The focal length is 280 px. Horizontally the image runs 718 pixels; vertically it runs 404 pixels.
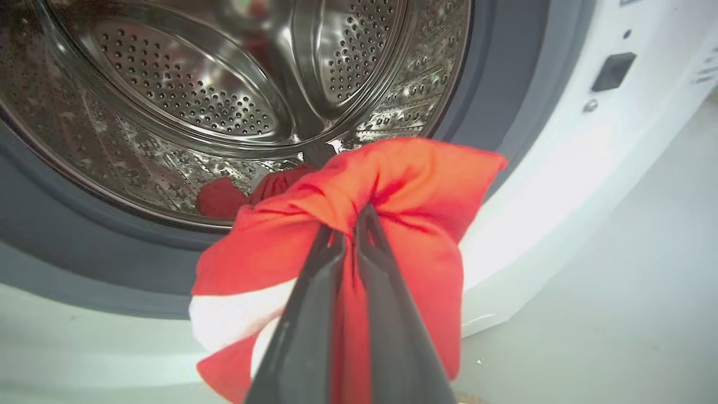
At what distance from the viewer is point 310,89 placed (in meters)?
0.515

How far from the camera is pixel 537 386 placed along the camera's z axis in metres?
0.442

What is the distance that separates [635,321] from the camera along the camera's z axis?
497 mm

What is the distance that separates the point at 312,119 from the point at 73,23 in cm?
37.8

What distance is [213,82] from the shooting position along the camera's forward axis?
463 mm

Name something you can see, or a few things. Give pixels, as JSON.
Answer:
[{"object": "white cuff", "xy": [235, 317]}]

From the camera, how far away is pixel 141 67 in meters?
0.423

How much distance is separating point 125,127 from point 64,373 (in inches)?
12.91

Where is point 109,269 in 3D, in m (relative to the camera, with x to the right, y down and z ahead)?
(-0.166, 0.049, 0.180)

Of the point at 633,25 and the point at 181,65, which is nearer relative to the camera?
the point at 633,25

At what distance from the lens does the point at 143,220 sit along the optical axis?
0.237 meters

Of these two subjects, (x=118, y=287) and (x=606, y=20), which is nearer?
(x=606, y=20)

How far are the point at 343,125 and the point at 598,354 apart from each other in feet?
2.073

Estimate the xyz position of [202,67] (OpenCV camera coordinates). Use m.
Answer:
(-0.252, -0.210, 0.443)

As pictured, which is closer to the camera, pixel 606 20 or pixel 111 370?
pixel 606 20

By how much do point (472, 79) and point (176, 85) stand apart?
1.568 ft

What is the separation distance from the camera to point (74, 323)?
0.644 ft

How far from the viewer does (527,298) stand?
398 millimetres
